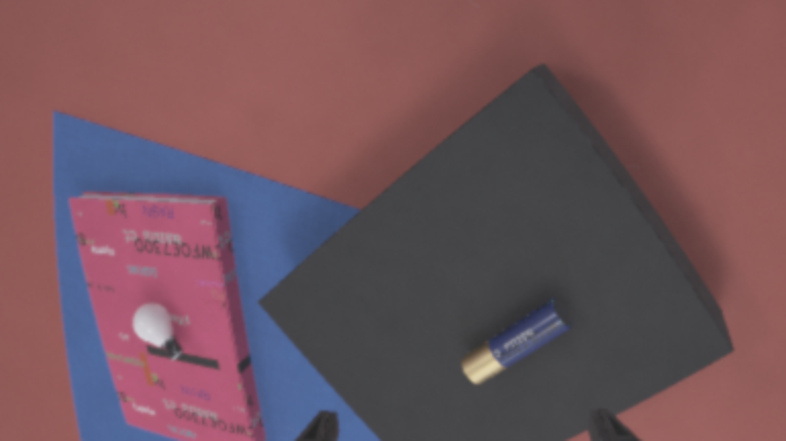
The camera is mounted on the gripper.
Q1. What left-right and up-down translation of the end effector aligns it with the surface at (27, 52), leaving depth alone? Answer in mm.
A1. 285 mm left and 94 mm up should do it.

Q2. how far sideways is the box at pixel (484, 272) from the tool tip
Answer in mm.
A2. That's 14 mm right.

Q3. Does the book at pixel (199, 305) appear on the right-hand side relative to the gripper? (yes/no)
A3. no

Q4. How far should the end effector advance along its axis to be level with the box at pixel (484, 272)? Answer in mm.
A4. Still 98 mm.

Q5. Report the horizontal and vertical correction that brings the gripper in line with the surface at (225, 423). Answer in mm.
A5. Correction is 145 mm left and 153 mm down.

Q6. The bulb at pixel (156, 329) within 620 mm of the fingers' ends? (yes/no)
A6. yes

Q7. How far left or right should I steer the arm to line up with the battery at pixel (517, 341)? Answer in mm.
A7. 27 mm right, more or less.

